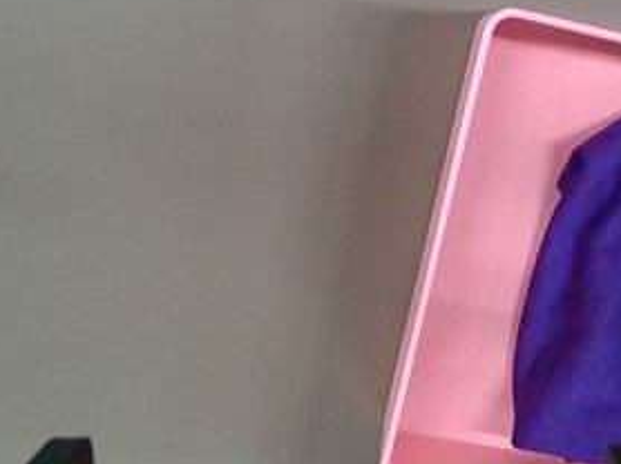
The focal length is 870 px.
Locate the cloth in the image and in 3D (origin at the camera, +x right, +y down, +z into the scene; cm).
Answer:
[610,291], at (19.7, 3.9, 55.3)

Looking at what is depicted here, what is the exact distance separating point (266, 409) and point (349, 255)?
0.421 feet

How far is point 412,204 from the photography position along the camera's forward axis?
0.57m

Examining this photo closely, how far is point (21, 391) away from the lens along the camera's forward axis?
633mm

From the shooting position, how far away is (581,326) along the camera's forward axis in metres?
0.56

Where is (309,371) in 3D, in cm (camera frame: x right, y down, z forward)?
(0.1, 9.6, 61.6)

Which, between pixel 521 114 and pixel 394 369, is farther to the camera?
pixel 394 369

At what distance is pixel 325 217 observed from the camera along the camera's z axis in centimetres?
57.7

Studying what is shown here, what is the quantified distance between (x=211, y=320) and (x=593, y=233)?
0.862 ft

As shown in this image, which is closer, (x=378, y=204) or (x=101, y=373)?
(x=378, y=204)

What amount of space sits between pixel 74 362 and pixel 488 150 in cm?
31.6

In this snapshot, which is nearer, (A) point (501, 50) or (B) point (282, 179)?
(A) point (501, 50)

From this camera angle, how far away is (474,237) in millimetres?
574

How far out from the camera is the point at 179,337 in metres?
0.61

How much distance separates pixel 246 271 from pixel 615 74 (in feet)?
0.90

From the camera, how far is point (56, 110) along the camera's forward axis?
1.851 feet

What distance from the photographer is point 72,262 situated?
0.60m

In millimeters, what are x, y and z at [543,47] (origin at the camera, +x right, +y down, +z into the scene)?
(148, -117, 528)
